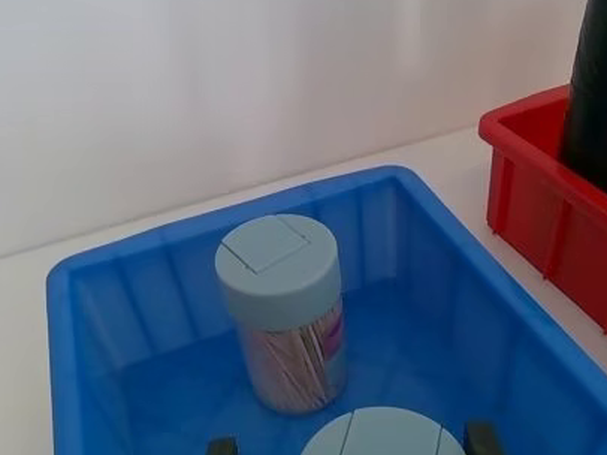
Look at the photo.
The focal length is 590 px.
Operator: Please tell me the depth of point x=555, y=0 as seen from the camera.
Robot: 42.5 cm
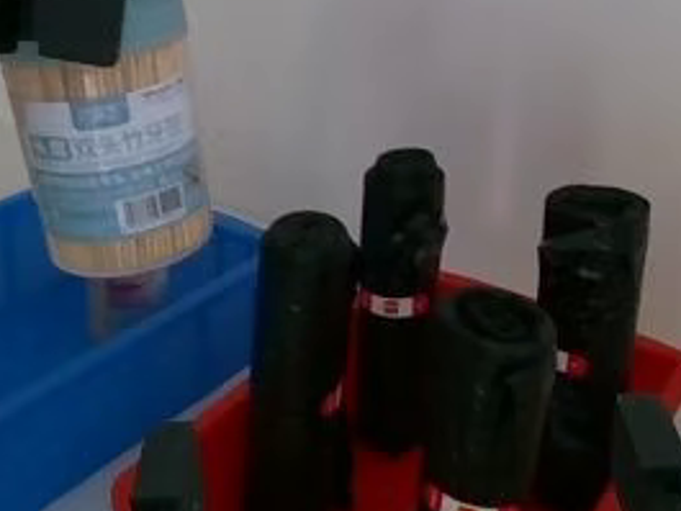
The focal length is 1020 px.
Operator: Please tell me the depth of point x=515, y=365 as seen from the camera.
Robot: 34.2 cm
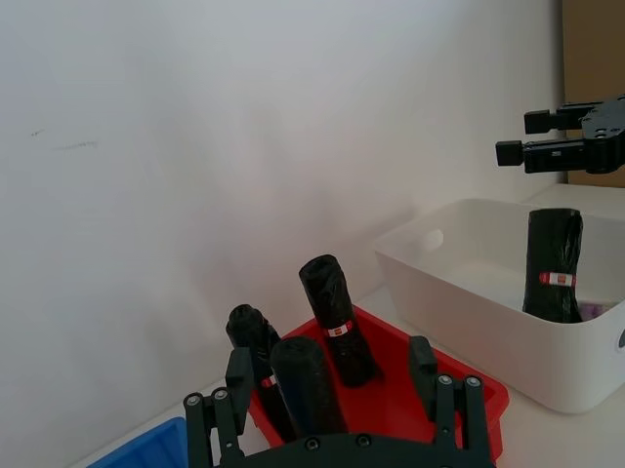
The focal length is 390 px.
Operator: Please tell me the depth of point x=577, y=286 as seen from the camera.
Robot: 48.1 cm
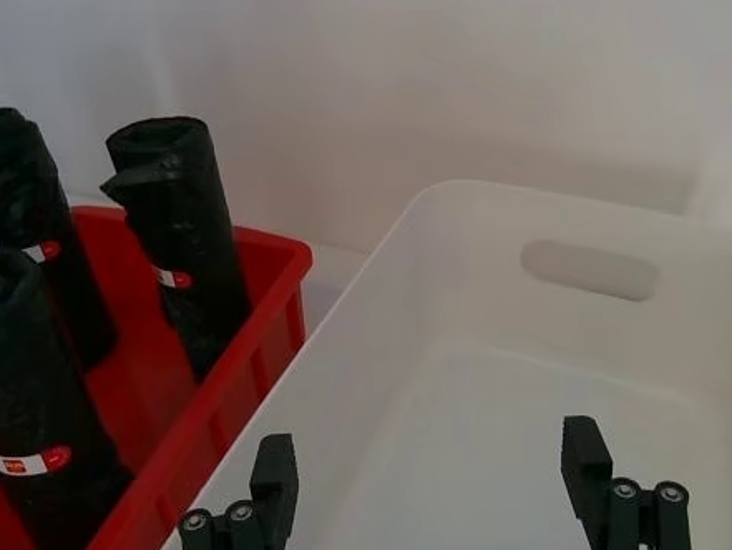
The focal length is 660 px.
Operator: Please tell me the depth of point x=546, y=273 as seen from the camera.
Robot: 37.3 cm
